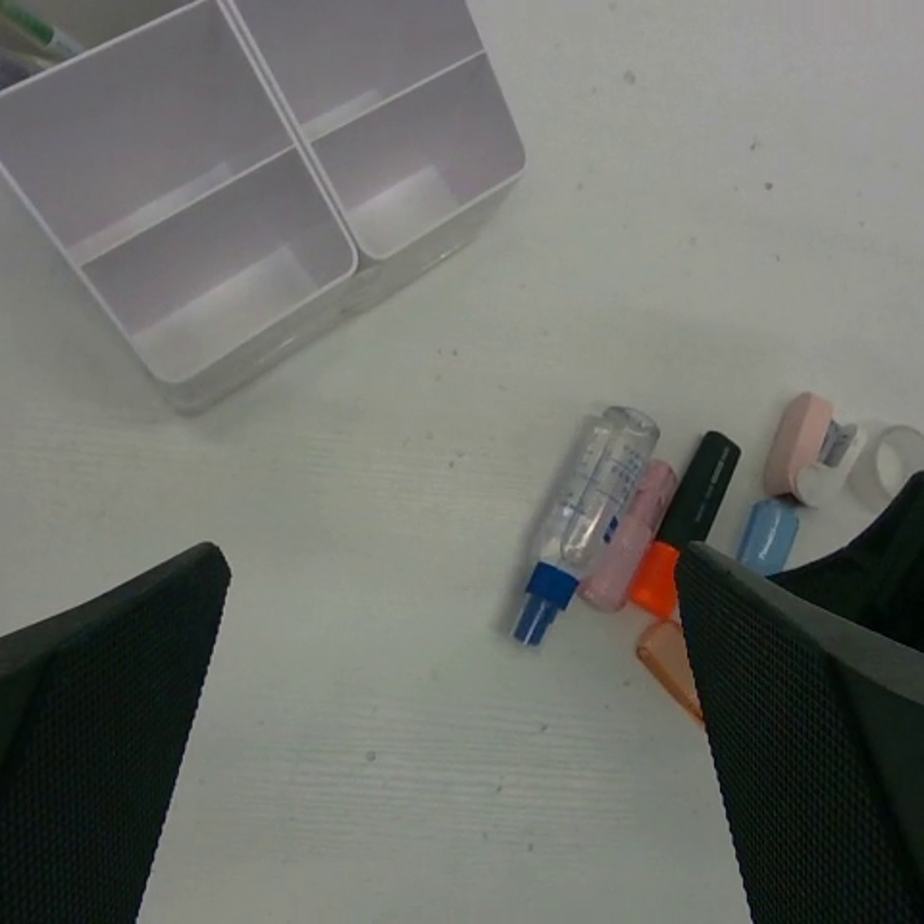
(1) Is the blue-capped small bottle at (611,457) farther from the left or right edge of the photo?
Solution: left
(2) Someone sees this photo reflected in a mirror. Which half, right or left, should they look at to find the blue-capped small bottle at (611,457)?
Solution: left
